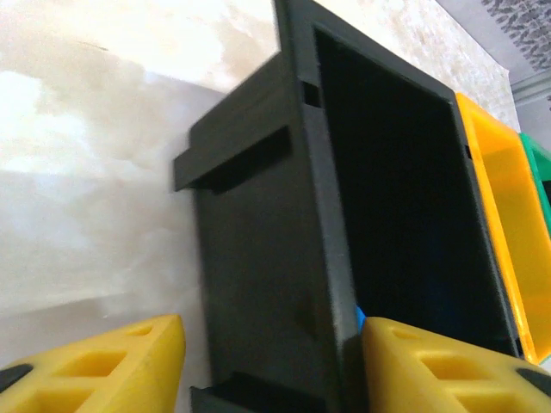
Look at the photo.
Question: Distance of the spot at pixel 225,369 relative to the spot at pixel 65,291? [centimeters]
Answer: Straight line: 6.4 centimeters.

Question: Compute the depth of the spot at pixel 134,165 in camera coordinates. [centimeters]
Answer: Close to 13.7 centimeters.

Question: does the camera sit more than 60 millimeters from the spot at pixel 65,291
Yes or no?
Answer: Yes

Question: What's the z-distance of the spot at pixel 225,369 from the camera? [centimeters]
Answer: Looks like 12.9 centimeters.

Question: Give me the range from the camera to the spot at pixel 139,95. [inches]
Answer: 5.7 inches or so.

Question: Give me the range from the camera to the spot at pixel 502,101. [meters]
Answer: Depth: 0.556 meters.

